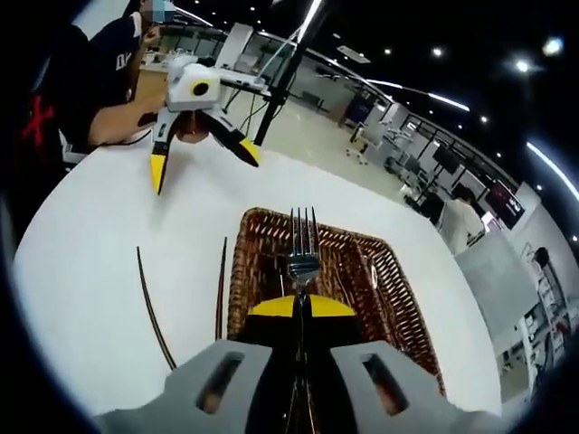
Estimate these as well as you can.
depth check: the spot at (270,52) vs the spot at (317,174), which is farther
spot at (270,52)
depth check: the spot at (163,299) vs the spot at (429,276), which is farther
spot at (429,276)
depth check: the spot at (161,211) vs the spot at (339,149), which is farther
spot at (339,149)
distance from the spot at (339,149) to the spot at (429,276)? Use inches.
149.0
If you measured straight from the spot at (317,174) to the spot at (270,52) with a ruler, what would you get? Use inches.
229.6
